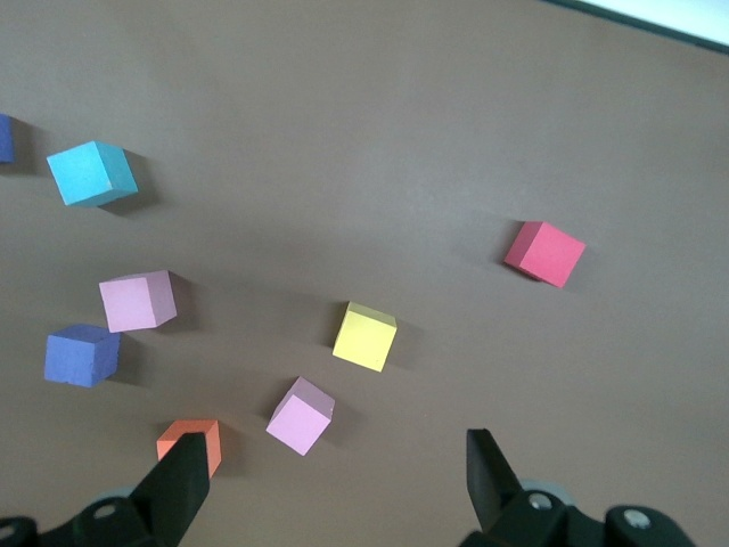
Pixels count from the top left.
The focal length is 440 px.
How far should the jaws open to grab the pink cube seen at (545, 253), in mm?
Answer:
77 millimetres.
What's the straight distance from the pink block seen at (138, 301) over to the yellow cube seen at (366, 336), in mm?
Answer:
279 millimetres.
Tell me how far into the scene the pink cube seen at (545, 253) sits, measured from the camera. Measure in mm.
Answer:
513 millimetres.
